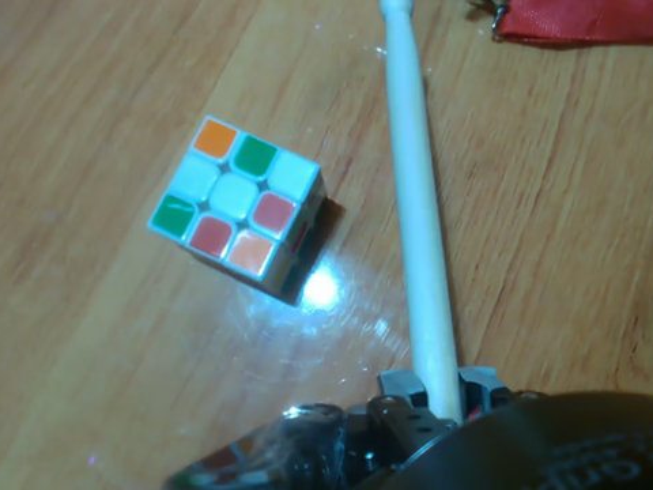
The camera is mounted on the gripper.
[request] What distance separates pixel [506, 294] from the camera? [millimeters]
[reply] Approx. 295 millimeters
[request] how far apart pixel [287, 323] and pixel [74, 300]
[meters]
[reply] Approx. 0.108 meters
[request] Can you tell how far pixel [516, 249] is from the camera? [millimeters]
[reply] Approx. 299 millimeters
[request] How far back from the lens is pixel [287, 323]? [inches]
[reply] Approx. 11.8 inches
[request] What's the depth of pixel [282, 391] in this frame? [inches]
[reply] Approx. 11.6 inches
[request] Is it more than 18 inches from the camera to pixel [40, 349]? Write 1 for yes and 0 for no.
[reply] 0
